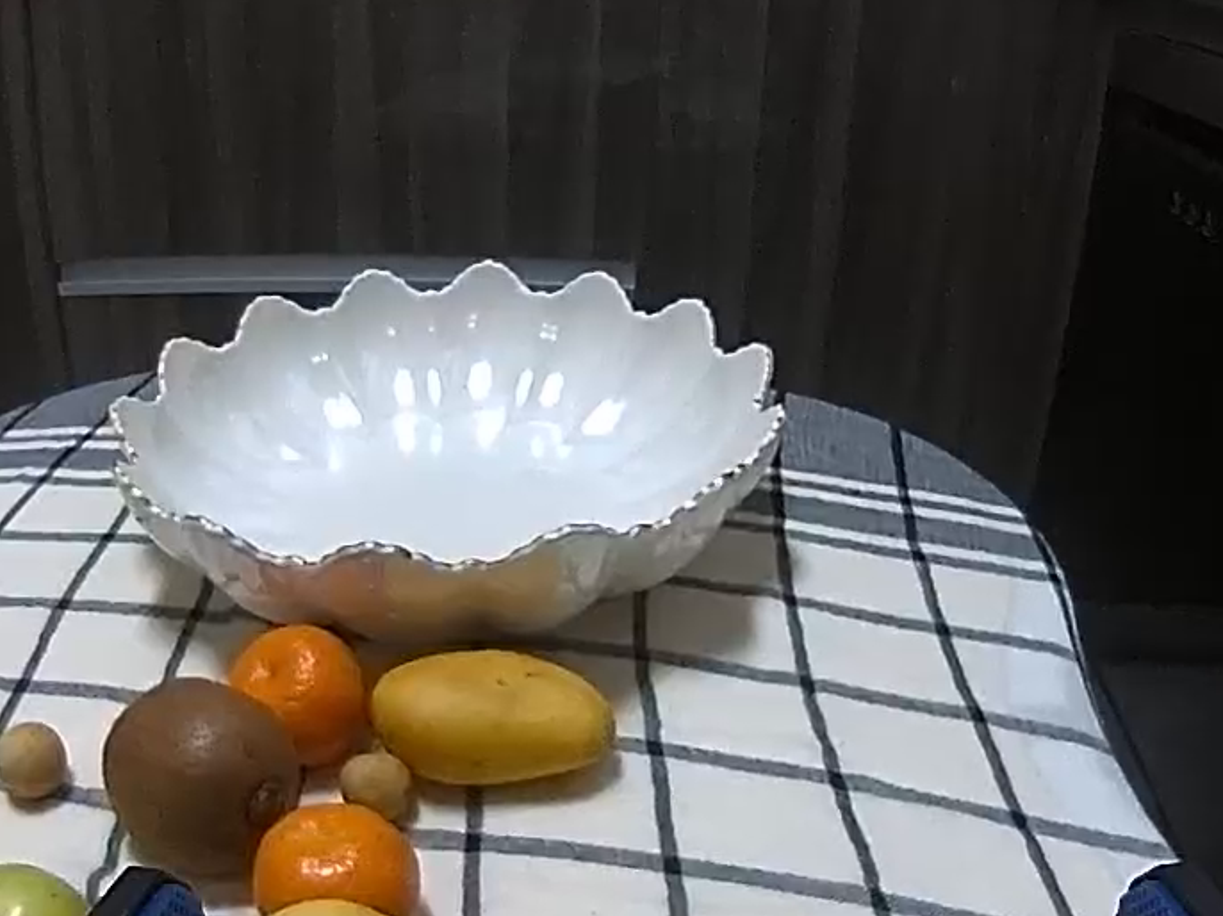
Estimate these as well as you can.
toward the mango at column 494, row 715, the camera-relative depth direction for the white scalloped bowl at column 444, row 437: closer
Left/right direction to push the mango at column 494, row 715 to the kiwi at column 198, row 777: left.
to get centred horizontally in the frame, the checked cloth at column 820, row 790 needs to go left.
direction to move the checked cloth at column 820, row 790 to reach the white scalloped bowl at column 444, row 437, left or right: left
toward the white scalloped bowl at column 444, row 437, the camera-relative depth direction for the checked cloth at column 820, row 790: farther
